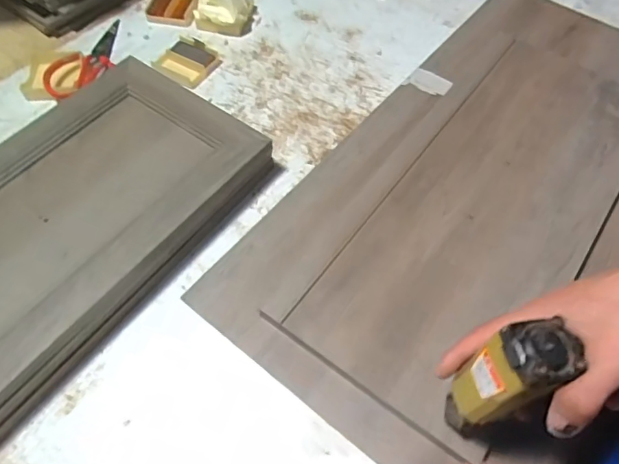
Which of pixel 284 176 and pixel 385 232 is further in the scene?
pixel 284 176

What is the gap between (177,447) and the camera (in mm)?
430

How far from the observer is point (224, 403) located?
1.485ft

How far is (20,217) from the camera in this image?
497 millimetres

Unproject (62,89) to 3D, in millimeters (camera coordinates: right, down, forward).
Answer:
(-324, -187, 642)

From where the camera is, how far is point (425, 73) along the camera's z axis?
67.9cm

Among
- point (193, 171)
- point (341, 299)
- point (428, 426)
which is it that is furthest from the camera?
point (193, 171)

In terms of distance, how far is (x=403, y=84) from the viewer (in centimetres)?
67.2

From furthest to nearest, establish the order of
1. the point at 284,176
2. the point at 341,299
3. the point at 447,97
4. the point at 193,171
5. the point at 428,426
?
the point at 447,97, the point at 284,176, the point at 193,171, the point at 341,299, the point at 428,426

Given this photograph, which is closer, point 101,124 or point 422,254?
point 422,254

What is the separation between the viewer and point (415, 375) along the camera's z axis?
0.439m

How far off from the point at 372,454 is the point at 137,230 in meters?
0.309

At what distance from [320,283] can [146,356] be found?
18.3 cm

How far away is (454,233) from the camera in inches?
20.58

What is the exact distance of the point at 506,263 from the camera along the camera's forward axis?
504 mm

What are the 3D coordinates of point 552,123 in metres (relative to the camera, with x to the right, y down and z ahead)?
(0.301, -0.134, 0.608)

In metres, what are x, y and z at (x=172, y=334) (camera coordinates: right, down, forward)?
(-0.135, 0.101, 0.485)

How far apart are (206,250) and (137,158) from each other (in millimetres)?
131

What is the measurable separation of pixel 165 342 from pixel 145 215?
0.431 feet

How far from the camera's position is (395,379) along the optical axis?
43.8cm

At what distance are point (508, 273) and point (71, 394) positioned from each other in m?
0.438

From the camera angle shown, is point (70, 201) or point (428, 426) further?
point (70, 201)

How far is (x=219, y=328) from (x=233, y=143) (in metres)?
0.204
